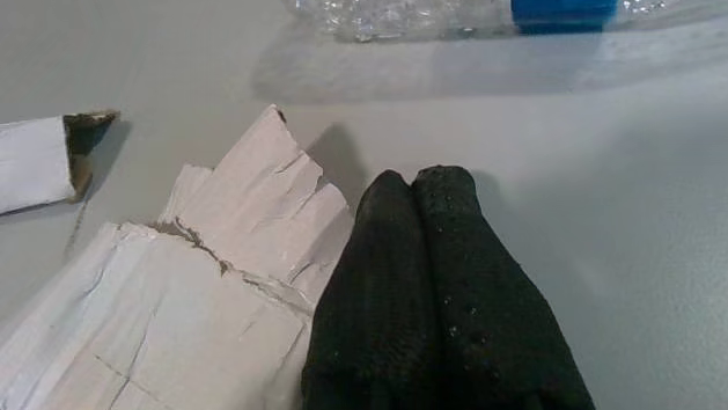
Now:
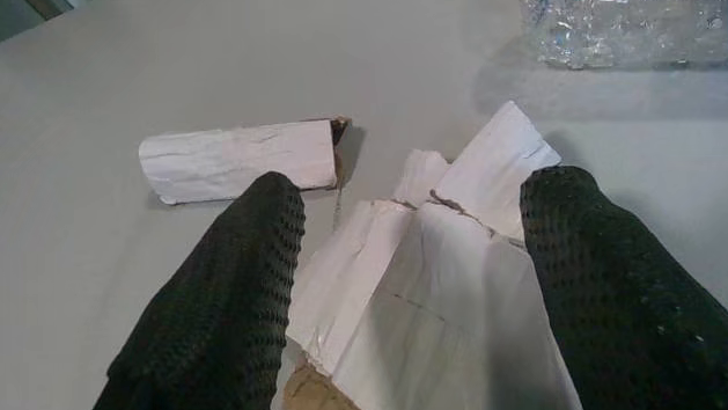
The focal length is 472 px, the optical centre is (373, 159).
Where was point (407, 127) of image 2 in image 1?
[177, 120]
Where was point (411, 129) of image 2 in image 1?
[180, 121]
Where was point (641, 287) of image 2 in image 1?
on the gripper
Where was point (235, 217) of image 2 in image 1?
on the gripper
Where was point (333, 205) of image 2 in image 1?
[73, 224]
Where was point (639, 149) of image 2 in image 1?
[412, 138]
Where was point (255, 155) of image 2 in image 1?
out of view
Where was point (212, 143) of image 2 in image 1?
out of view
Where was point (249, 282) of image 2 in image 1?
on the gripper
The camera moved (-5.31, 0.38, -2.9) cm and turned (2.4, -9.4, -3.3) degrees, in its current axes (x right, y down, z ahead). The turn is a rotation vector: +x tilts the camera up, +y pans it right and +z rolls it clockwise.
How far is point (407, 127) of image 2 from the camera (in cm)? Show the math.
In image 1: (177, 120)
Lens distortion: small
Without the rotation = (177, 120) rotated by (-2.4, 9.4, 3.3) degrees = (265, 133)
Shift in x = 265 - 407 = -142 px
Pixels from centre = 265 - 373 = -108 px
Depth = (focal length × move right - pixels from centre × move ahead) / shift = (472 × (-5.31) - (-108) × (-2.9)) / (-142) = (-2506.32 - 313.2) / (-142) = -2819.52 / (-142) = 19.9 cm
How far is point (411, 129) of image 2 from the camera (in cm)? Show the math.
In image 1: (180, 121)
Lens distortion: small
Without the rotation = (180, 121) rotated by (-2.4, 9.4, 3.3) degrees = (268, 134)
Shift in x = 268 - 411 = -143 px
Pixels from centre = 268 - 373 = -105 px
Depth = (focal length × move right - pixels from centre × move ahead) / shift = (472 × (-5.31) - (-105) × (-2.9)) / (-143) = (-2506.32 - 304.5) / (-143) = -2810.82 / (-143) = 19.7 cm
